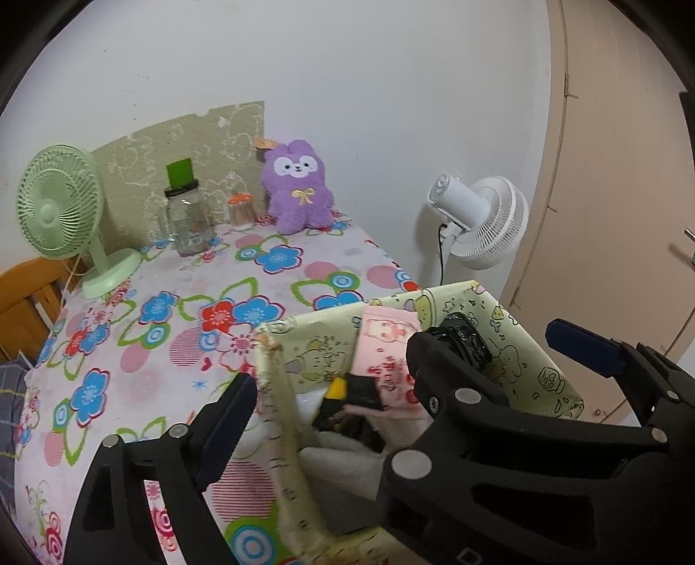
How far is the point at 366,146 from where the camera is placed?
1.969 ft

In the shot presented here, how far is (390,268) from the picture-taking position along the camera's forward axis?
421 mm

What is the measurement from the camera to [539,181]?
32.46 inches

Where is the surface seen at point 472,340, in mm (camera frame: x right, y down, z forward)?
(96, 29, 194)

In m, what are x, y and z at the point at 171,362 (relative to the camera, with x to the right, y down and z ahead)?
(-0.214, 0.069, 0.263)

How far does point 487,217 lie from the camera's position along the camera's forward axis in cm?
61.6

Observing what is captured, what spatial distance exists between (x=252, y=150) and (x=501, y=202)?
2.052ft

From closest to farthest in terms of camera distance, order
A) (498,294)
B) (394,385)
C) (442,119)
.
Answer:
(394,385) < (442,119) < (498,294)

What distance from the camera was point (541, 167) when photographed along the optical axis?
79.1 centimetres

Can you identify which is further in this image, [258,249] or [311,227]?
[311,227]

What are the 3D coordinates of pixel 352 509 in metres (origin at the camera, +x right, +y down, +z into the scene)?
(0.001, 0.152, 0.156)

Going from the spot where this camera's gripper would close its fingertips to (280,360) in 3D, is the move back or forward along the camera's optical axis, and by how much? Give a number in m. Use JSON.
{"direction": "forward", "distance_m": 0.060}

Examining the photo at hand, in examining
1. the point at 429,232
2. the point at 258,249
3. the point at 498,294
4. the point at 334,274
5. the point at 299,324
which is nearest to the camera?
the point at 299,324

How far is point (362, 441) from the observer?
0.136 m

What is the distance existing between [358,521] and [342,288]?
29.2 centimetres

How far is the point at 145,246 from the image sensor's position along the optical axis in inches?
19.79

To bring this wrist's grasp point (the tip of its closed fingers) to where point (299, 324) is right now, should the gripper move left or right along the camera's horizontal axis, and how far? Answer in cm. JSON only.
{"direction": "left", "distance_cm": 3.5}

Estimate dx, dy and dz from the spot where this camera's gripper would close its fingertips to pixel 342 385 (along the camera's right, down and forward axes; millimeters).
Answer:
(-6, 33, 87)

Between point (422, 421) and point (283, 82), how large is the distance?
0.654m

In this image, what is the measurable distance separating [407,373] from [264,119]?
60.0 cm

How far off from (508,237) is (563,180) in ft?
1.862

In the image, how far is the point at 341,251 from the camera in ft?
1.505

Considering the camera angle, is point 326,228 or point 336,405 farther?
point 326,228

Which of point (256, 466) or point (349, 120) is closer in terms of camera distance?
point (256, 466)

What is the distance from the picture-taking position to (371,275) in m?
0.402

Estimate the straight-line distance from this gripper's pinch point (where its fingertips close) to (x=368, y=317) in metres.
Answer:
0.052

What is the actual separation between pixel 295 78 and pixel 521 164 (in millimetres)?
901
